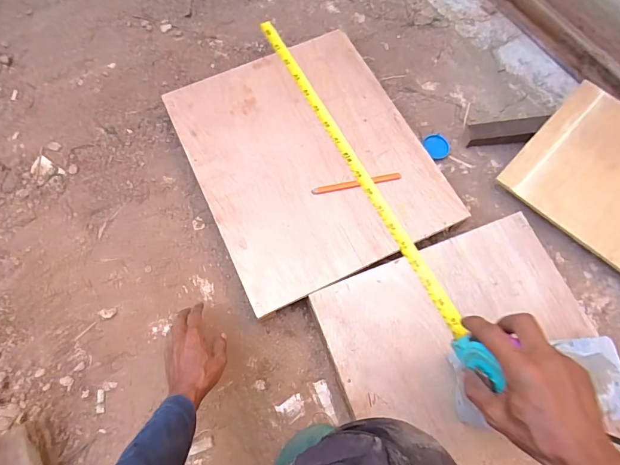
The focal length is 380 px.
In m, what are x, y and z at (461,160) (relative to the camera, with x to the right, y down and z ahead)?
(0.306, -0.145, 0.760)

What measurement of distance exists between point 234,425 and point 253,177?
0.42m

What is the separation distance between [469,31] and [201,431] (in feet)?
3.29

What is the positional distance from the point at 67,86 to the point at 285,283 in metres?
0.68

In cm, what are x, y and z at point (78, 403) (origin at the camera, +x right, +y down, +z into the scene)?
(-37.2, 27.4, 60.6)

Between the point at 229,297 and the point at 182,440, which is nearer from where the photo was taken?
the point at 182,440

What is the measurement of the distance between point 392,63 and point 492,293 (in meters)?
0.55

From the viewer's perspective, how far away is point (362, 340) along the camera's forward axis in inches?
23.22

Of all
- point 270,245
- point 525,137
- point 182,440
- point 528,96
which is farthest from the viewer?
point 528,96

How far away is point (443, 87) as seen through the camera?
0.83 metres

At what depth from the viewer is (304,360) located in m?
0.63

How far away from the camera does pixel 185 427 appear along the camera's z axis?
44.8 cm

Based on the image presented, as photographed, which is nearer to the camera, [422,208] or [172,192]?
[422,208]

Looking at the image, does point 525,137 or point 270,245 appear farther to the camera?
point 525,137

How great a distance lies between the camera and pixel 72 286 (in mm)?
673

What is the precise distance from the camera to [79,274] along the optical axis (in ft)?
2.23

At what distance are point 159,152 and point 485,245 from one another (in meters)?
0.64

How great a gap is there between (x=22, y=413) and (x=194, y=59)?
29.57 inches

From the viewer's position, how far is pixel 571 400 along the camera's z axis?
12.05 inches

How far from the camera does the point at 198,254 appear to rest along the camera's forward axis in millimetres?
696

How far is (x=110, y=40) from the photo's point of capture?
881mm

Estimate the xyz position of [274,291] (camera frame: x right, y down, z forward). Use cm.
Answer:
(-5.7, 9.5, 60.8)

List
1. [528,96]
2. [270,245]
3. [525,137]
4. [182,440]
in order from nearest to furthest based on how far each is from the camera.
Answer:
[182,440] → [270,245] → [525,137] → [528,96]
